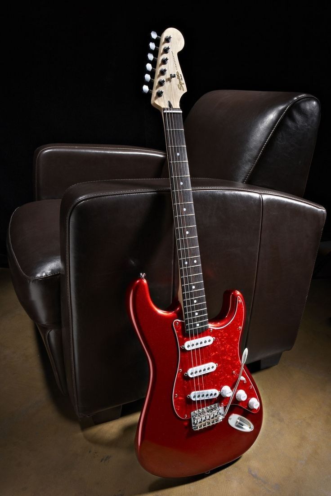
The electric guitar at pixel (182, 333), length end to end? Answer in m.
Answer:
About 0.980 metres.
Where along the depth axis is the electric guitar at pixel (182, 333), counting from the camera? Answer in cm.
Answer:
Approximately 118.4 centimetres.
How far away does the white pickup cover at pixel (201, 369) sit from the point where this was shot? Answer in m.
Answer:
The camera is 1.202 metres from the white pickup cover at pixel (201, 369).
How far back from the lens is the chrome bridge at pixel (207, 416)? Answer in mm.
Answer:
Depth: 1210 millimetres.
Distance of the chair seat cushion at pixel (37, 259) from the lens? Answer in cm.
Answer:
About 133.6 centimetres.
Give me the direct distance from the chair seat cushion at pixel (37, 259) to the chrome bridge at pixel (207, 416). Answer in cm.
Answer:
approx 54.9 centimetres
